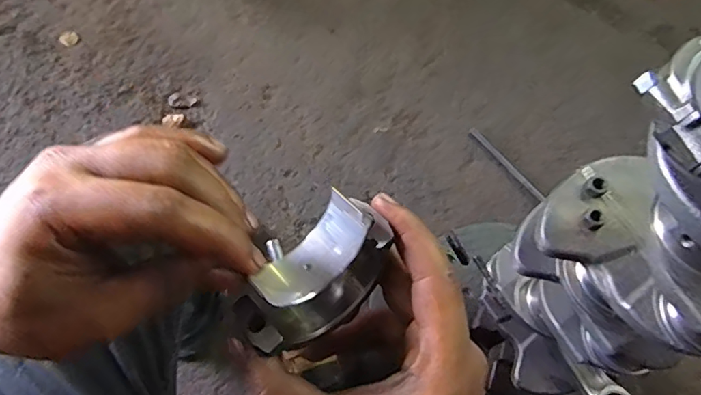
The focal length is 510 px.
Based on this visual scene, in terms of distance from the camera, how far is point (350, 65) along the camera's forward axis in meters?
1.09

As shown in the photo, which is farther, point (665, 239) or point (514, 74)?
point (514, 74)

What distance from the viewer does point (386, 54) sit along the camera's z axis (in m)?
1.10

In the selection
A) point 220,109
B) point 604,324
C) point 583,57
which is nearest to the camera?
point 604,324

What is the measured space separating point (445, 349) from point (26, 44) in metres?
1.15

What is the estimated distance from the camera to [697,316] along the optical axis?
0.32 m

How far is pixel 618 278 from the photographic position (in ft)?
1.25

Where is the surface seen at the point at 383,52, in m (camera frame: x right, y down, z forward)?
(0.067, -0.307, 1.106)

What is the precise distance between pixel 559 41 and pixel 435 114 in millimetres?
353

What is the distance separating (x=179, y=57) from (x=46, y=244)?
95.9 centimetres

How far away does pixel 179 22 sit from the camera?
43.29 inches

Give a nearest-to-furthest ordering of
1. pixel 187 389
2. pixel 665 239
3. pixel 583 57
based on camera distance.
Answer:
1. pixel 665 239
2. pixel 187 389
3. pixel 583 57

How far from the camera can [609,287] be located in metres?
0.38

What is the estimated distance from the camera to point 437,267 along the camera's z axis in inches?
8.72

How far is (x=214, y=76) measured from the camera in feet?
3.42

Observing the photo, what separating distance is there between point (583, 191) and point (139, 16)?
3.345 feet

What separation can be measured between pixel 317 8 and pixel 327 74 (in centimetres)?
18.8

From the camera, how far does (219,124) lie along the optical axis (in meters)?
1.00

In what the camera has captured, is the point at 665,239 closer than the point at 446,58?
Yes

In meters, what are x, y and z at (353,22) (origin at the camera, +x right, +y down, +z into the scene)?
(0.005, -0.385, 1.146)

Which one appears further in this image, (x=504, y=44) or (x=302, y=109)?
(x=504, y=44)

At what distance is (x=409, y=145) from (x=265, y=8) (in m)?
0.46

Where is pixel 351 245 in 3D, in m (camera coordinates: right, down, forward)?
(0.000, 0.022, 0.230)
